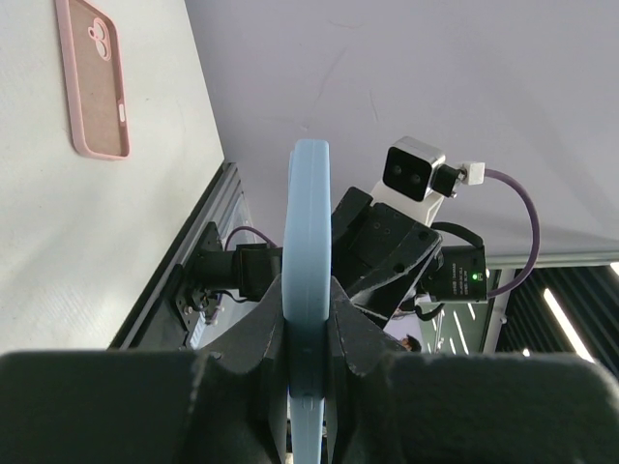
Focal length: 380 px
true distance pixel <505, 27> to pixel <291, 402>: 74 centimetres
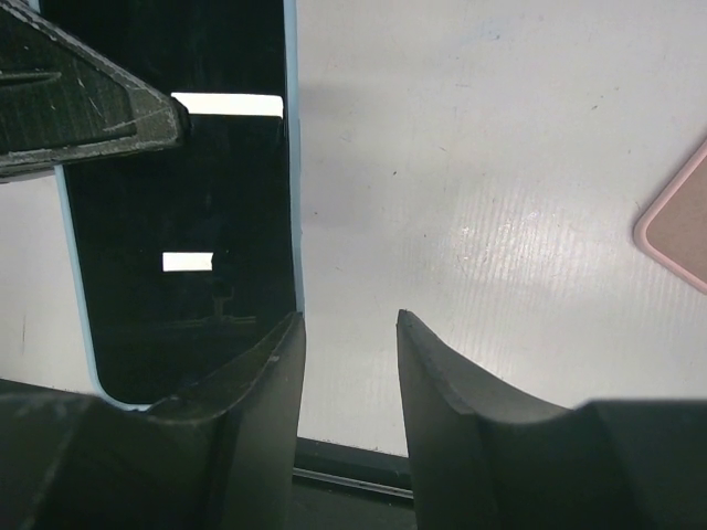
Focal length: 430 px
true distance pixel <84, 326> to pixel <168, 88>: 8 centimetres
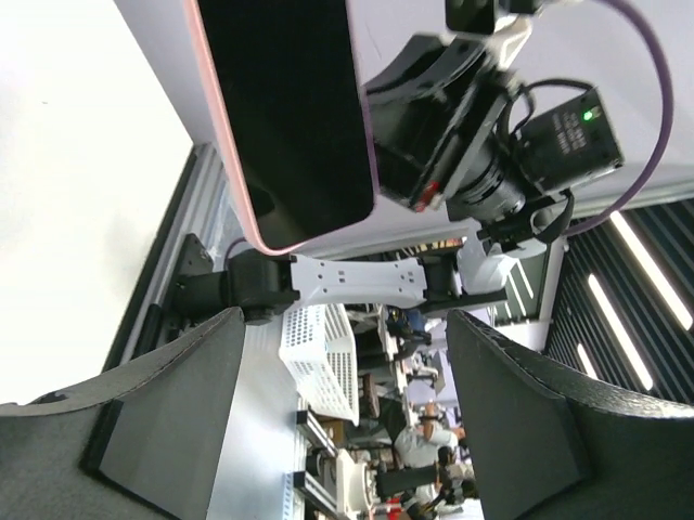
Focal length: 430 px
true distance pixel <37, 24> to pixel <290, 398>: 73 centimetres
